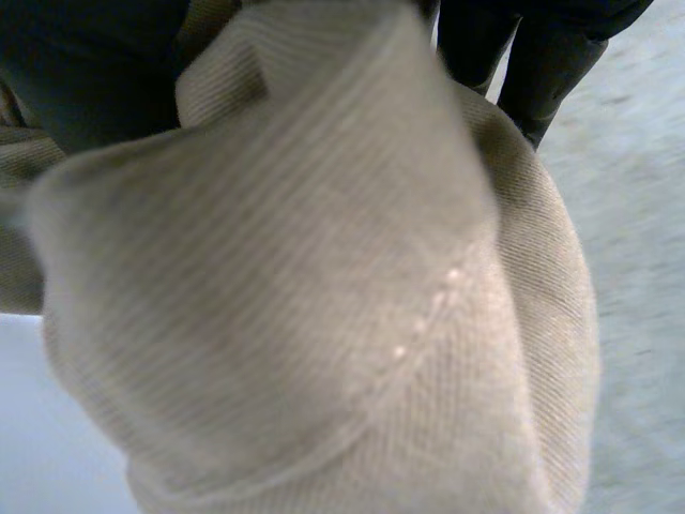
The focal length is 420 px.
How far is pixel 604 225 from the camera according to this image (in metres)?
0.469

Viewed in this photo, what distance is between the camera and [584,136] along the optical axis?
493 mm

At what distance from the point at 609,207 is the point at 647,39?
0.211m

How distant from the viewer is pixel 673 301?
438 mm

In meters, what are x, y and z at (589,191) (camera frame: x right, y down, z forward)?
(0.287, -0.072, 0.480)

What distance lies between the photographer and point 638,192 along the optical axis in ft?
1.528

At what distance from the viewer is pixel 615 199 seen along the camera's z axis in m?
0.470

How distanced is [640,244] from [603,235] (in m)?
0.037

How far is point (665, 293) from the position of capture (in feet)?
1.449

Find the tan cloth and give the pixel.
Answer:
(322, 290)

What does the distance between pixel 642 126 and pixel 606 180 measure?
0.075 meters

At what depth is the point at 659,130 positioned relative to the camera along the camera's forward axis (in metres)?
0.472

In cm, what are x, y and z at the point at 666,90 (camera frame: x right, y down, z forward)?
(37.5, -18.7, 47.9)

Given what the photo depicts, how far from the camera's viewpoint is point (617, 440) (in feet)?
1.454
